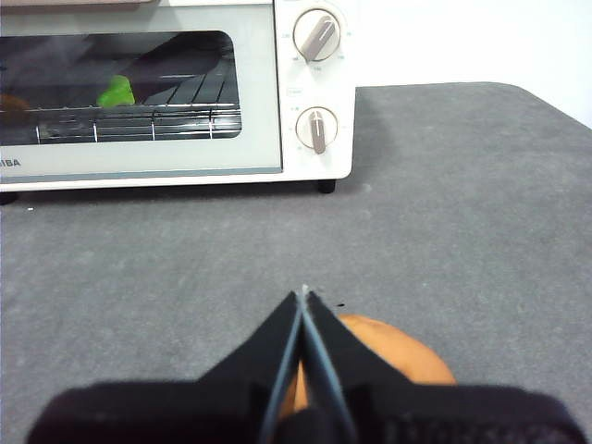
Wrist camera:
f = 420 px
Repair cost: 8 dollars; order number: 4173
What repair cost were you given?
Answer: The repair cost I was given is 8 dollars.
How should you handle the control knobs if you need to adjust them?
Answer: Grip gently and turn slowly.
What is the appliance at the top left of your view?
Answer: A white toaster oven
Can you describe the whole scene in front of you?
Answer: A white toaster oven with two knobs stands on a dark grey surface, with something bright green visible behind its glass door. Close to me, a rounded orange object is partly hidden behind my dark gripper fingers. The background behind the surface is plain white.
Give an estimate of the distance between the point at x=117, y=92 and the oven at x=277, y=138.
Answer: approximately 140 mm
Relative to the point at x=117, y=92, how far back does the surface at x=141, y=198 sit?
Answer: approximately 67 mm
So how far is the surface at x=48, y=134 from the surface at x=549, y=117?
Answer: approximately 629 mm
